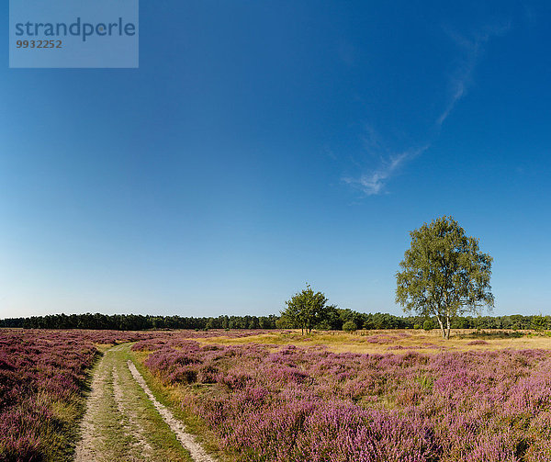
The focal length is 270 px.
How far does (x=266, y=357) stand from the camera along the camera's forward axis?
65.2 ft

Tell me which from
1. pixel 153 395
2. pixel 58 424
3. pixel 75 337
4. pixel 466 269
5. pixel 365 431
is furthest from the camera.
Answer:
pixel 75 337

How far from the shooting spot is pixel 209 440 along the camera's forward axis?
7250mm

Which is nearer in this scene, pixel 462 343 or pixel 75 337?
pixel 462 343

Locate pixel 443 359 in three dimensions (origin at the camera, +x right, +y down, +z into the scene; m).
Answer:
(10.23, 7.85, 16.64)

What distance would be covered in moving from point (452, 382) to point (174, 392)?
11.3 metres

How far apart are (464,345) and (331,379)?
24392mm

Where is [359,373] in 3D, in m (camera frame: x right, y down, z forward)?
(4.32, 7.32, 14.01)

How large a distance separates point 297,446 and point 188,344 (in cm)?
3089

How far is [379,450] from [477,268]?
144 ft

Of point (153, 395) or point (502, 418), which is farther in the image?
point (153, 395)

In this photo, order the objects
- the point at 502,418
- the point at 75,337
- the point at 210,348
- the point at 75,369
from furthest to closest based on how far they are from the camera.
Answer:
the point at 75,337
the point at 210,348
the point at 75,369
the point at 502,418

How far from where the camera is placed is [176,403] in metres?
10.6

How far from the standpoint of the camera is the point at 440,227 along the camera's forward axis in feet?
140

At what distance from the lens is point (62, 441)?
7082mm

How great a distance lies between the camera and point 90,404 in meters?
10.8

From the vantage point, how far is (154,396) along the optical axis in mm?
12164

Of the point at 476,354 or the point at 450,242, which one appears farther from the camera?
the point at 450,242

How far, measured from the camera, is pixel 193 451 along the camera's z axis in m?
6.72

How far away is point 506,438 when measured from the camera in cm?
511

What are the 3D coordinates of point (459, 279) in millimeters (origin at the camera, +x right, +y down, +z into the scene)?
(26541, 7016, 39281)

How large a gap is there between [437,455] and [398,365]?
520 inches

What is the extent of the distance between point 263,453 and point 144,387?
10.9 metres
